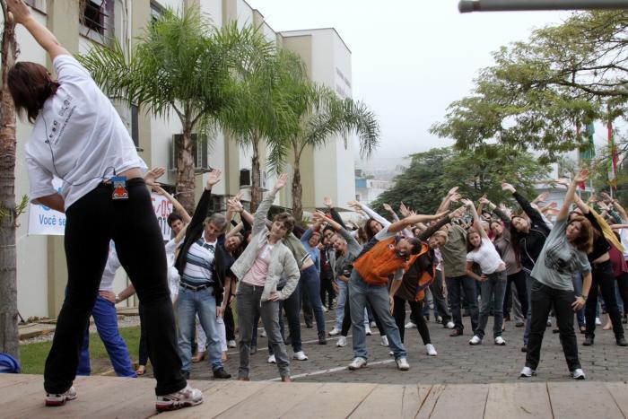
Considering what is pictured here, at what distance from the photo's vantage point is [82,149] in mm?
3340

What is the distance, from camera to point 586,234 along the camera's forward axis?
24.2 feet

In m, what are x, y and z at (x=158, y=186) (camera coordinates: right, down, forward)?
(-1.34, -0.20, 5.80)

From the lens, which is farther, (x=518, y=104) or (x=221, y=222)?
(x=518, y=104)

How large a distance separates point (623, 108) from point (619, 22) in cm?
237

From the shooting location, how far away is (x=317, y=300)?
38.7 ft

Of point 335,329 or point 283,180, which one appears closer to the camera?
point 283,180

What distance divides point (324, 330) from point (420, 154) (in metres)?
39.7

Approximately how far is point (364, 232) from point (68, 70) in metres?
7.94

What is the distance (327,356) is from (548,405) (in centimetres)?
687

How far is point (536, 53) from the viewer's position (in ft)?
60.8

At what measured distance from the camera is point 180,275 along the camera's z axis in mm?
7758

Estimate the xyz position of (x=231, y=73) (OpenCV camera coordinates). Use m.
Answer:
(-1.78, -2.93, 14.50)

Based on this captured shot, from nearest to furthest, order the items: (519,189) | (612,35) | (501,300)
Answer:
(501,300), (612,35), (519,189)

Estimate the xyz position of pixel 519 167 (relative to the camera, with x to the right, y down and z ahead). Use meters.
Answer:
(12.39, -2.54, 40.56)

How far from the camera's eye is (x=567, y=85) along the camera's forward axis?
17953 millimetres

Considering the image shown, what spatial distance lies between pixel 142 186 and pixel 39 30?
3.29ft

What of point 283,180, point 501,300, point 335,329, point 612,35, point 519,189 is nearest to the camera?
point 283,180

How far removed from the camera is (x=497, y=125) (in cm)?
1897

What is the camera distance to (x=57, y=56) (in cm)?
349

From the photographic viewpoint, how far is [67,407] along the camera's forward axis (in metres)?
3.65

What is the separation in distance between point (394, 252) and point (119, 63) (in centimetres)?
793

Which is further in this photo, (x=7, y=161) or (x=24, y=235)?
(x=24, y=235)
